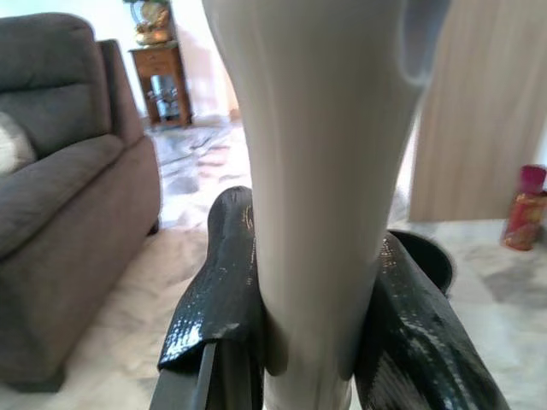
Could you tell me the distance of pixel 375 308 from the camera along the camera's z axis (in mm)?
63

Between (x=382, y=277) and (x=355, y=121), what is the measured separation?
0.030 meters

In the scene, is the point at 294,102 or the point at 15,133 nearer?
the point at 294,102

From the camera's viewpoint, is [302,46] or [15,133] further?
[15,133]

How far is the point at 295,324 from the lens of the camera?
0.060 m

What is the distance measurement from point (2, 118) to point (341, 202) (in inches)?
53.33

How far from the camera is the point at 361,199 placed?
6.2 cm

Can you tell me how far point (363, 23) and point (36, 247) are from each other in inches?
39.33

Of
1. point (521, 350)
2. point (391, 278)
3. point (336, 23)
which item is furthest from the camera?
point (521, 350)

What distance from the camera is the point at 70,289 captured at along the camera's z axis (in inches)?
36.55

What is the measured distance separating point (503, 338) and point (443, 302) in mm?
1106

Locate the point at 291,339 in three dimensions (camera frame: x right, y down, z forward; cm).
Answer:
(0.3, 2.5, 6.2)

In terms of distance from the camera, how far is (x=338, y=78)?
0.049 m

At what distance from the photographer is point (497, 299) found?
3.485 feet

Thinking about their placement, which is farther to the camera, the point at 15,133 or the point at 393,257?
the point at 15,133

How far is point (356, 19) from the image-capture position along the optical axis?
0.045 m

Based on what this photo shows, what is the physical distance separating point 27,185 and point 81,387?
55.8cm

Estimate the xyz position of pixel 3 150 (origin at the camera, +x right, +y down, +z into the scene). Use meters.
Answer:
(-0.802, -0.151, 1.011)

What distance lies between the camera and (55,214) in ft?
2.915

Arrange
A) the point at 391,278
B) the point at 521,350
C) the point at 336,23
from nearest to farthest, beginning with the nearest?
1. the point at 336,23
2. the point at 391,278
3. the point at 521,350

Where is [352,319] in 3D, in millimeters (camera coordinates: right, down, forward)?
(13, 21, 61)

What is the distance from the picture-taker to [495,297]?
1.071 meters

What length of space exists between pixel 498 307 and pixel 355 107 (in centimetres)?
122.5
